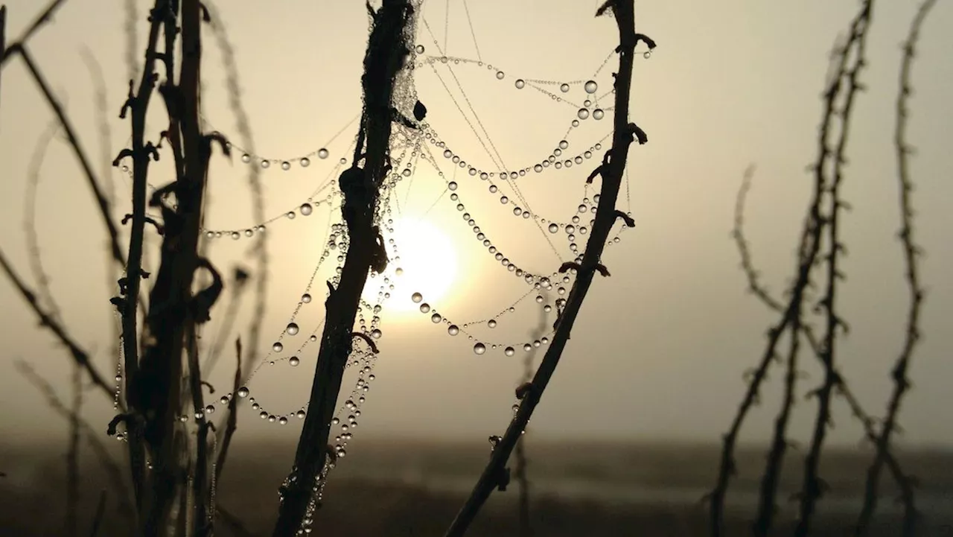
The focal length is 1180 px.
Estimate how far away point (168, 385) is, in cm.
28.1
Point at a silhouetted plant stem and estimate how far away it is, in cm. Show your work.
Pixel: (74, 146)
Opposite edges: (21, 43), (124, 262)
Span in pixels = sqrt((124 - 21)^2 + (262 - 43)^2) = 242 px
Physical span ≈ 7.0 cm
Distance from the camera = focal length * physical span / span in pixels = 1180 * 7.0 / 242 = 34.1 cm
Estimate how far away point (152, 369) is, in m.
0.280
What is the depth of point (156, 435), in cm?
28.4
